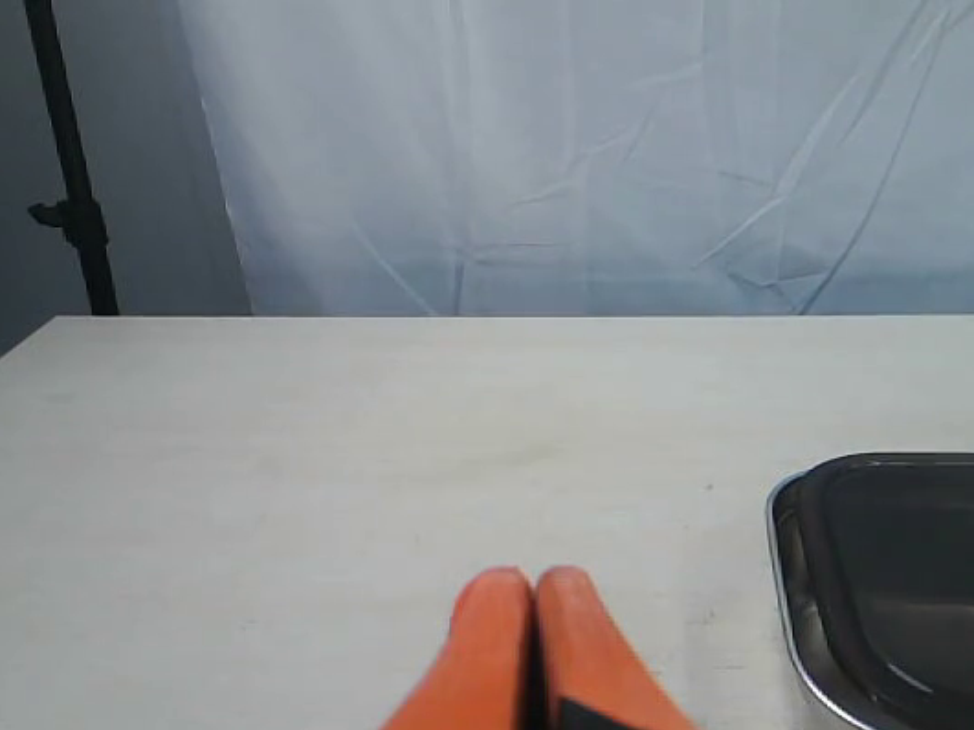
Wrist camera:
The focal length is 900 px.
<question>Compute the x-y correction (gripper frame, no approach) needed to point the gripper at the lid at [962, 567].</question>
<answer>Right: 0.151 m, down: 0.094 m</answer>
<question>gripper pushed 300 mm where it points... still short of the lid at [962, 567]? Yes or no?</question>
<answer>No</answer>
